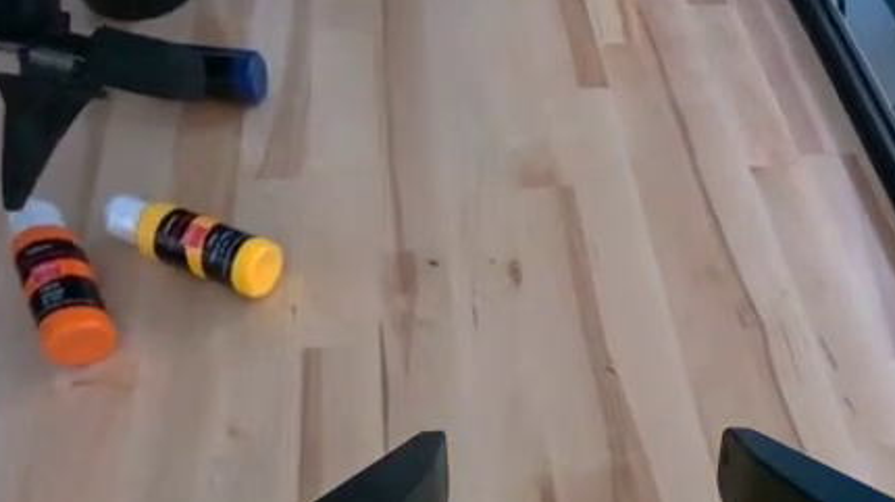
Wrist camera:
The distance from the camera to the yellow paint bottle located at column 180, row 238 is thirty-eight centimetres.
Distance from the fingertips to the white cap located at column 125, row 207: thirty-nine centimetres.
